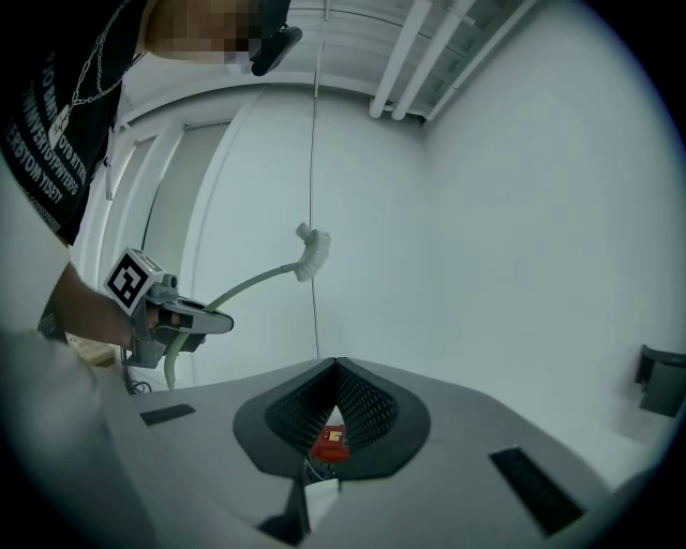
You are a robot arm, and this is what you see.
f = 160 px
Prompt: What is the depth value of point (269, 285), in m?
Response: Approximately 0.783 meters

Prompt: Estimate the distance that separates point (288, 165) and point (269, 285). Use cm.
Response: Approximately 71.0 centimeters

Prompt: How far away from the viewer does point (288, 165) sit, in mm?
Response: Approximately 830 millimeters

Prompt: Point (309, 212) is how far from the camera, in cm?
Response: Approximately 84.1 centimeters

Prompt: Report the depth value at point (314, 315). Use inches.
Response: Approximately 32.0 inches

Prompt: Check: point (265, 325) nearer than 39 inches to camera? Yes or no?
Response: Yes

